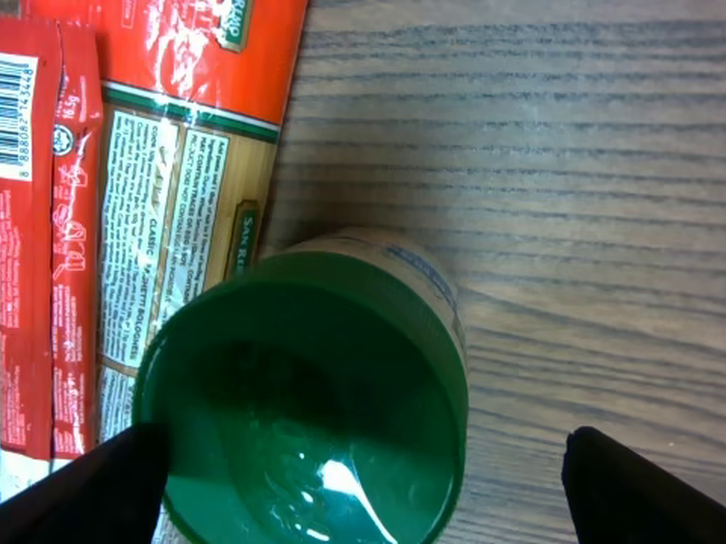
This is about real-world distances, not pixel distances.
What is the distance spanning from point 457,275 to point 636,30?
9.6 cm

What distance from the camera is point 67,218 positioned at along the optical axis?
5.26 inches

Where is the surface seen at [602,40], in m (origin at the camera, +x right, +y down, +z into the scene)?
(0.076, -0.074, 0.153)

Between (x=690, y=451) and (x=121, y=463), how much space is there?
0.607 feet

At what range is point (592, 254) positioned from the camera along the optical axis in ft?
0.54

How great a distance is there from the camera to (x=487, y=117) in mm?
160

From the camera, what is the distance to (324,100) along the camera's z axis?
16.4 centimetres

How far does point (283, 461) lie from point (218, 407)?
0.052ft

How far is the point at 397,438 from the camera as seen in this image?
0.09 m

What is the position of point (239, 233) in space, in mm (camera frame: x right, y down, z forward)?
(-38, -12, 153)

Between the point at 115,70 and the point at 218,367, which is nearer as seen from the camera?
the point at 218,367

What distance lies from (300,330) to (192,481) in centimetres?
3.8

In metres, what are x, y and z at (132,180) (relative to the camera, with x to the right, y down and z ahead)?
(-0.064, -0.026, 0.137)

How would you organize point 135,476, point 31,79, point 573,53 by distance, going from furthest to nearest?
1. point 573,53
2. point 31,79
3. point 135,476

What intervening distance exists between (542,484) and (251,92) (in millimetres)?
168

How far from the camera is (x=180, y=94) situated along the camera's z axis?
13.3 centimetres

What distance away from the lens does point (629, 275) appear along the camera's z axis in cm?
16.5

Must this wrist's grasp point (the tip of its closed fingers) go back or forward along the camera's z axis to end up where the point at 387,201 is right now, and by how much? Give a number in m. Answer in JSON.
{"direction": "forward", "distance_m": 0.073}

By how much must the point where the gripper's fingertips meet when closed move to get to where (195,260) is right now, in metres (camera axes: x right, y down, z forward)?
(-0.051, -0.038, 0.051)

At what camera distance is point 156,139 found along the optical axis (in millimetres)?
135

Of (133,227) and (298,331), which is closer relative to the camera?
(298,331)

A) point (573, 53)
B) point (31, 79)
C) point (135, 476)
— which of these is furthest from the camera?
point (573, 53)

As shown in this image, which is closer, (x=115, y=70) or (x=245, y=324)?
(x=245, y=324)

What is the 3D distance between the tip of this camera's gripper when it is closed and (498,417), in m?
0.10

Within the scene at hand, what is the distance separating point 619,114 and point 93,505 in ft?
0.56

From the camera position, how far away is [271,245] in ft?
0.57

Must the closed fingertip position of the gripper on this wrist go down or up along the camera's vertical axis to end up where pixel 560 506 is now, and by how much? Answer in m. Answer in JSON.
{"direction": "down", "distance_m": 0.053}
